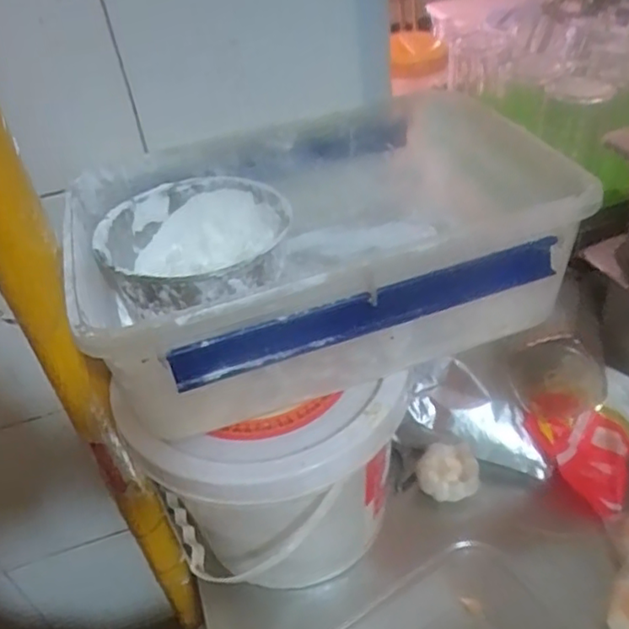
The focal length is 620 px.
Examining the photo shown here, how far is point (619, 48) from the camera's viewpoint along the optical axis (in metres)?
0.731

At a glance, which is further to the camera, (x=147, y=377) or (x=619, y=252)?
(x=619, y=252)

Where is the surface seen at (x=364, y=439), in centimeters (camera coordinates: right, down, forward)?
(3.4, 8.6, 42.6)

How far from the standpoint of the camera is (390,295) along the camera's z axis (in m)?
0.392

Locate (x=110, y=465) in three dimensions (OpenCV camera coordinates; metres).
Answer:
(-0.183, 0.135, 0.561)

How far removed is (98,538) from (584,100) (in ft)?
2.521

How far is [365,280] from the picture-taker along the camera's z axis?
383mm

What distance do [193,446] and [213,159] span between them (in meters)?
0.237

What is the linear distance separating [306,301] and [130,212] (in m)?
0.216

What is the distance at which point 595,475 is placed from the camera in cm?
61.1

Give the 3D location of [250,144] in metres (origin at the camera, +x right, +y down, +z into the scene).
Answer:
(-0.053, -0.143, 0.523)

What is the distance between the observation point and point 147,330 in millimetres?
349

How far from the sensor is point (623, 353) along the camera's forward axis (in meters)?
0.689

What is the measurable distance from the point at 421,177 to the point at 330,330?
0.894 feet

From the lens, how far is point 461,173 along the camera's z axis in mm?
577

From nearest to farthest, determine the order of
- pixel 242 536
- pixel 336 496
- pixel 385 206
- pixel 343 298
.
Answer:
pixel 343 298, pixel 336 496, pixel 242 536, pixel 385 206

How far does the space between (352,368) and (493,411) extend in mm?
228

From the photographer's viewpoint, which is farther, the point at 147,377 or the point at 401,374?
the point at 401,374

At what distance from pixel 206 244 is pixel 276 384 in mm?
176

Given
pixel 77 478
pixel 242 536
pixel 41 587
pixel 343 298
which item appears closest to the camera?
pixel 343 298

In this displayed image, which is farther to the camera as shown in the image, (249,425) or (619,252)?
(619,252)

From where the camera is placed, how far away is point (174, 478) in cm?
42.8

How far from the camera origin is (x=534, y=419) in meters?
0.614
